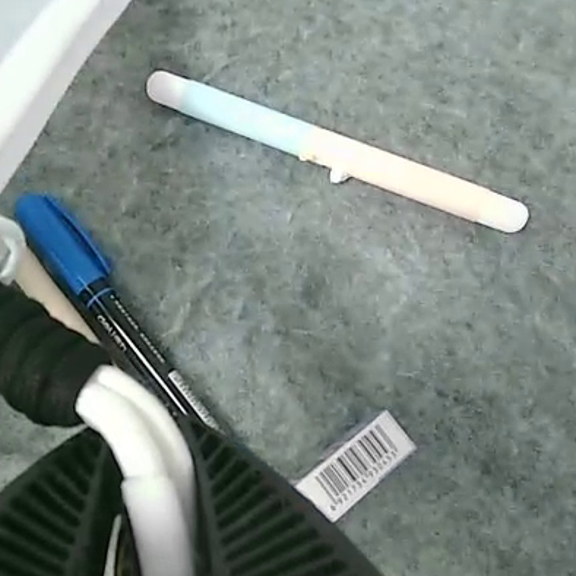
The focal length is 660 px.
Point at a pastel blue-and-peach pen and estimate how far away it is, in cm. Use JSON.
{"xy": [338, 152], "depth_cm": 23.6}
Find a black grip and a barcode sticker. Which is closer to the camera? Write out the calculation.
Black grip: at (28, 357), depth ≈ 11.5 cm
Barcode sticker: at (355, 464), depth ≈ 20.1 cm
Depths: 11.5 < 20.1
Answer: black grip
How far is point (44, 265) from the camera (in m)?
0.232
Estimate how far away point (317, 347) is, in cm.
22.7
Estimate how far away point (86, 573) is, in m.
0.096
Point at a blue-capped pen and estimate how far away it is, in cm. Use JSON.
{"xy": [70, 253], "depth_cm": 22.6}
